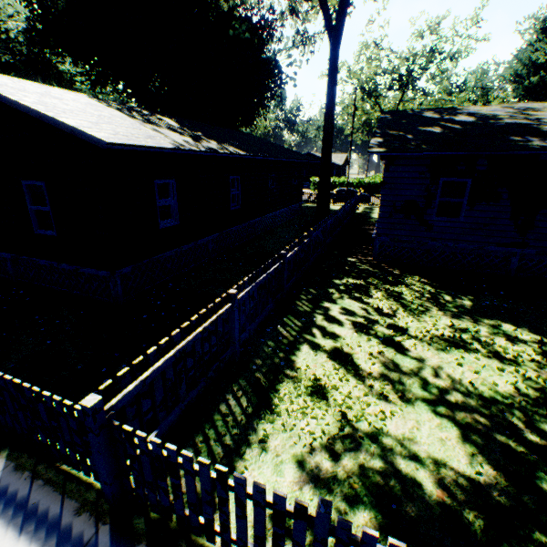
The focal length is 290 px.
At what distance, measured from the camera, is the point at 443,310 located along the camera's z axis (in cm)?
877

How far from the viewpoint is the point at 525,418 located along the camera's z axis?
5053 mm

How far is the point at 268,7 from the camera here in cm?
2150

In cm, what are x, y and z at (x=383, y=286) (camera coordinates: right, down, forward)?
(387, 46, 1041)

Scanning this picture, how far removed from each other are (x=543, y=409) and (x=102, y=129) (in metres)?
11.0

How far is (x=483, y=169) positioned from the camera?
10.7 meters

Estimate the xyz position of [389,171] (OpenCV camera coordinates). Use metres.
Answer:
(4.69, -4.12, 11.83)

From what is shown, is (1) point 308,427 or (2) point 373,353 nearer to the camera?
(1) point 308,427

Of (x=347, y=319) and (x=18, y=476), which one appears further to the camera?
(x=347, y=319)

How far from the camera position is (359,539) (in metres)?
2.45

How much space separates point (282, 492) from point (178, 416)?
8.60 feet

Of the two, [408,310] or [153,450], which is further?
[408,310]

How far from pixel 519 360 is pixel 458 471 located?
3.80 meters

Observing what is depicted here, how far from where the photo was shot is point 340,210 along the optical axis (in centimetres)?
1818

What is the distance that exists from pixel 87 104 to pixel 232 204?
8670 millimetres

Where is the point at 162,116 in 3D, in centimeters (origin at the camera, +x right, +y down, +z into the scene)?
(-568, -805, 1463)

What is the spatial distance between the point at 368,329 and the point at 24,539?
22.9 feet

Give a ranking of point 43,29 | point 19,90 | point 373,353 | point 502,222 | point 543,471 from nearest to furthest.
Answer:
point 543,471
point 373,353
point 19,90
point 502,222
point 43,29

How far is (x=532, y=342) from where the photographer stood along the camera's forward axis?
725cm

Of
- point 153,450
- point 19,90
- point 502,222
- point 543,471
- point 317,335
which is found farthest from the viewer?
point 502,222

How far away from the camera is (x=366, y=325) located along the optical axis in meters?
7.81

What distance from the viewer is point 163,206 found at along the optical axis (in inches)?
756

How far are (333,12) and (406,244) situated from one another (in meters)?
18.1
